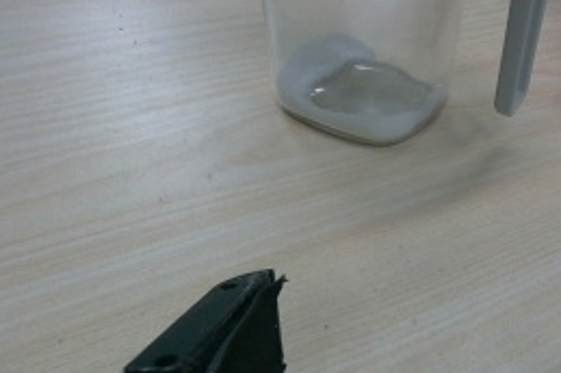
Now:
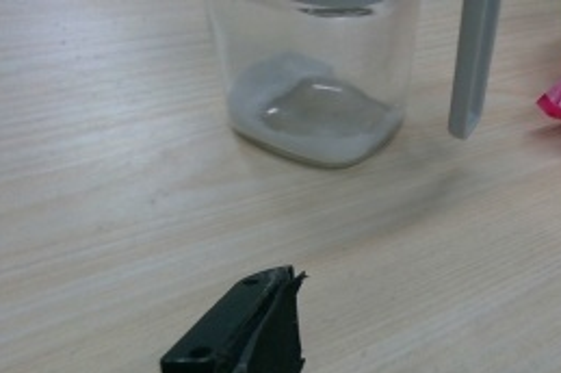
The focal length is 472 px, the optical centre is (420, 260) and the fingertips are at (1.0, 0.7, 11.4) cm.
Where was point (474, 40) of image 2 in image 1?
[524, 18]
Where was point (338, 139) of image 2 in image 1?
[384, 118]
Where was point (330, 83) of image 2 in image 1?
[374, 64]
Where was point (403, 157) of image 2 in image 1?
[448, 135]
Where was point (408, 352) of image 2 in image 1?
[456, 321]
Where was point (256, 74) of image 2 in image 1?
[304, 56]
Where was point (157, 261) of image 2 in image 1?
[214, 231]
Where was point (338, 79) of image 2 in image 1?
[383, 60]
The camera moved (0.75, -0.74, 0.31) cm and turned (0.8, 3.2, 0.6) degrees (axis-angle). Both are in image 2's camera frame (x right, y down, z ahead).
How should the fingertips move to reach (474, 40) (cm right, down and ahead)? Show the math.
Same point in image 1: (524, 18)
Lens distortion: small
With the camera's turn undone = (524, 18) rotated by (-0.8, -3.2, -0.6) degrees = (494, 28)
Shift in x = 494 - 474 = 20 px
Pixels from centre = 494 - 420 = 74 px
Depth = (focal length × move right - pixels from centre × move ahead) / shift = (472 × 0.75 - 74 × 0.31) / 20 = (354 - 22.94) / 20 = 331.06 / 20 = 16.6 cm
Right of the camera = (x - centre x) × depth / focal length = (474 - 420) × 16.6 / 472 = 1.9 cm
Down from the camera = (y - centre y) × depth / focal length = (40 - 260) × 16.6 / 472 = -7.7 cm
Offset = (right, down, depth) - fingertips = (1.9, -7.7, 16.6) - (1.0, 0.7, 11.4) = (0.9, -8.4, 5.2) cm
Between the fingers? no
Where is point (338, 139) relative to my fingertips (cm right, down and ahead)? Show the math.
Same point in image 1: (384, 118)
Lens distortion: small
With the camera's turn undone = (384, 118) rotated by (-0.8, -3.2, -0.6) degrees = (356, 125)
Shift in x = 356 - 338 = 18 px
Pixels from centre = 356 - 420 = -64 px
Depth = (focal length × move right - pixels from centre × move ahead) / shift = (472 × 0.75 - (-64) × 0.31) / 18 = (354 - (-19.84)) / 18 = 373.84 / 18 = 20.8 cm
Right of the camera = (x - centre x) × depth / focal length = (338 - 420) × 20.8 / 472 = -3.6 cm
Down from the camera = (y - centre y) × depth / focal length = (139 - 260) × 20.8 / 472 = -5.3 cm
Offset = (right, down, depth) - fingertips = (-3.6, -5.3, 20.8) - (1.0, 0.7, 11.4) = (-4.6, -6.0, 9.4) cm
Between the fingers? no
